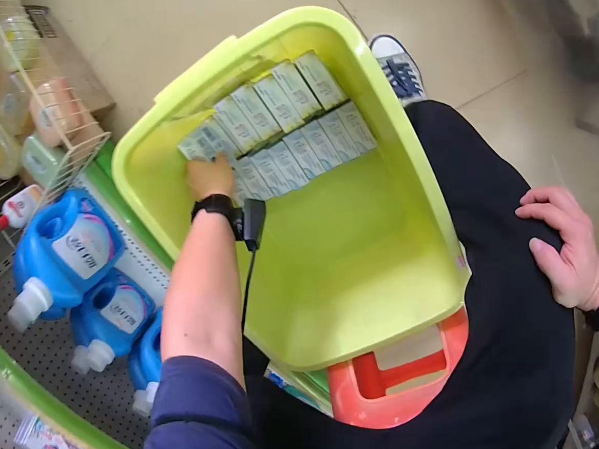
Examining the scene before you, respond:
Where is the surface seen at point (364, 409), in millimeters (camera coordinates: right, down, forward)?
(109, 311, 459)

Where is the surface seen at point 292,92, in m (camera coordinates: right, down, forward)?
(-0.011, -0.208, 0.467)

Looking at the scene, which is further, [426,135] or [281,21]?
[426,135]

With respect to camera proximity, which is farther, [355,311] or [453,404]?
[355,311]

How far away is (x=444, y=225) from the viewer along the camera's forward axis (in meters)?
0.39

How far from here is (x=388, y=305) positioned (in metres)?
0.54

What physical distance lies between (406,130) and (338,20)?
0.15 meters

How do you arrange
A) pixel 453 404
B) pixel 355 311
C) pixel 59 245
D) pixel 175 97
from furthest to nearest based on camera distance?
pixel 355 311
pixel 59 245
pixel 175 97
pixel 453 404

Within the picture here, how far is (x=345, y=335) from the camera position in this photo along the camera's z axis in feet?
1.80

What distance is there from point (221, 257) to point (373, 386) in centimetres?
68.0

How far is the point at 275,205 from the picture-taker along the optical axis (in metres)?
0.75

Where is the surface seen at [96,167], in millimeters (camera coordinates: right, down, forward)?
(-415, -122, 545)

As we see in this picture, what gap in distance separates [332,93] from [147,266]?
19.92 inches

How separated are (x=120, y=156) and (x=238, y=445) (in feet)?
1.23

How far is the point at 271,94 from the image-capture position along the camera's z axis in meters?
0.47

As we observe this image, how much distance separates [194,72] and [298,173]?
0.30m

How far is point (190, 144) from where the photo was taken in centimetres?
51.0

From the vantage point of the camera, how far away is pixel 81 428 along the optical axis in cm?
29.7

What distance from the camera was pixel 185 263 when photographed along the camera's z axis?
33.2cm

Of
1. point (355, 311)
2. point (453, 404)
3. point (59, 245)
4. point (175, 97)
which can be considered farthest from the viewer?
point (355, 311)

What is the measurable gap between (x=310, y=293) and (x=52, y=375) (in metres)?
0.69

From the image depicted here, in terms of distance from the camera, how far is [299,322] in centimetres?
62.4
